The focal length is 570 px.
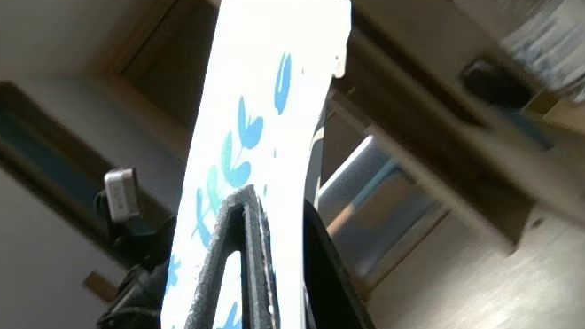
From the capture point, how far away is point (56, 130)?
1.996 m

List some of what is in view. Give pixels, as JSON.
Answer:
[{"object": "printed bag", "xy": [257, 79]}]

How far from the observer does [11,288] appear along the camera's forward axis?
45.64 inches

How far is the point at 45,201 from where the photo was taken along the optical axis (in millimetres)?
1554

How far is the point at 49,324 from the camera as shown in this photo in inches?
45.63

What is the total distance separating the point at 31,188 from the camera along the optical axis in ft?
5.108

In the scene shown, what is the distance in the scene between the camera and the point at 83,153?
2029 millimetres

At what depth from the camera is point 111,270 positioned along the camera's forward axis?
61.38 inches

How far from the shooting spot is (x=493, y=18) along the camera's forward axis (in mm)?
555

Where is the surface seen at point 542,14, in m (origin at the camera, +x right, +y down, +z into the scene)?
(0.206, -0.123, 0.525)

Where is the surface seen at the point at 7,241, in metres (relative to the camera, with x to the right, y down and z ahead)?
(-0.670, 0.178, 1.274)
